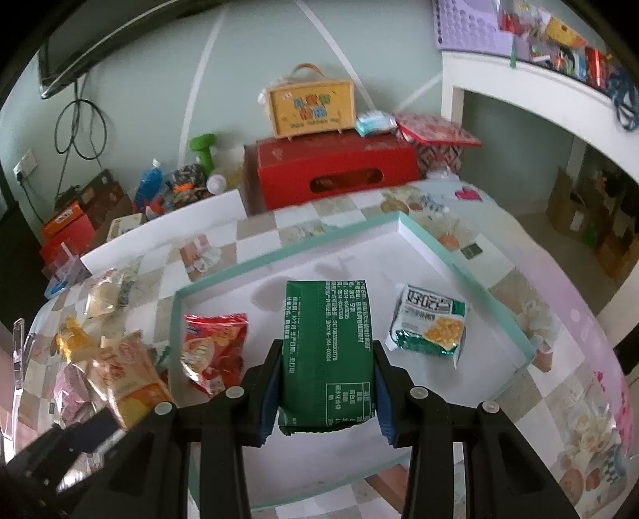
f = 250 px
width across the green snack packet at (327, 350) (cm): 4
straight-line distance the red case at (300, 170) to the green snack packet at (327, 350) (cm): 41
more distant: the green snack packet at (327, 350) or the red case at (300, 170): red case
